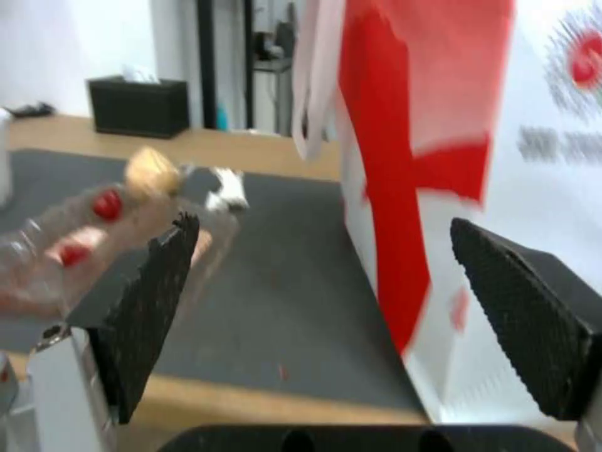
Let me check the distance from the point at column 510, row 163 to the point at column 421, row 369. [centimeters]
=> 12.8 centimeters
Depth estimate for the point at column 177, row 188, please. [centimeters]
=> 52.1 centimeters
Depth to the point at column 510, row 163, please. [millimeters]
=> 174 millimeters
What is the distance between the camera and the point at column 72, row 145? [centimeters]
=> 68.4 centimeters
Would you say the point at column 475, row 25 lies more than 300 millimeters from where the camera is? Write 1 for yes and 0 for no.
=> 0
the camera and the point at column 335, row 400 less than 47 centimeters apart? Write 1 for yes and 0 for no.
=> 1
